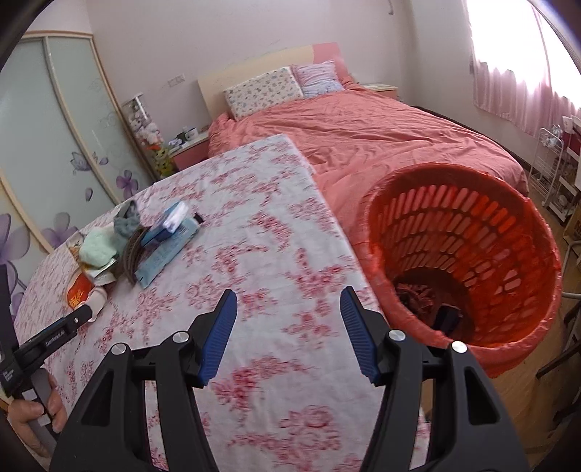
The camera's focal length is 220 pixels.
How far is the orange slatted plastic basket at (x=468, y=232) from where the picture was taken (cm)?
28.5
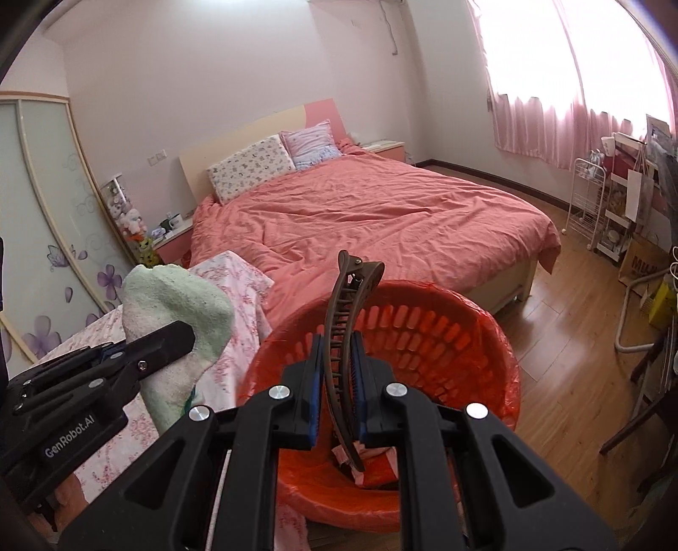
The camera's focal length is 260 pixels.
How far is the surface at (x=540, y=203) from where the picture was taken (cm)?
168.8
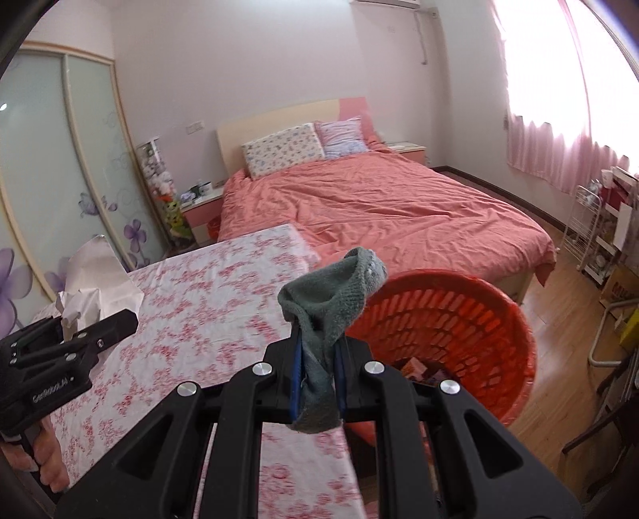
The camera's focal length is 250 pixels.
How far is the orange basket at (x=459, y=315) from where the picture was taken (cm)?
35.6
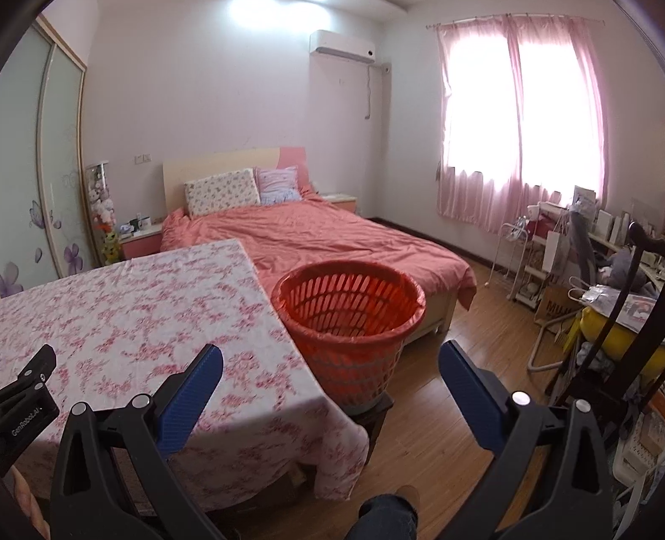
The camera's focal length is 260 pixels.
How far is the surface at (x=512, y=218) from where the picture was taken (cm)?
185.6
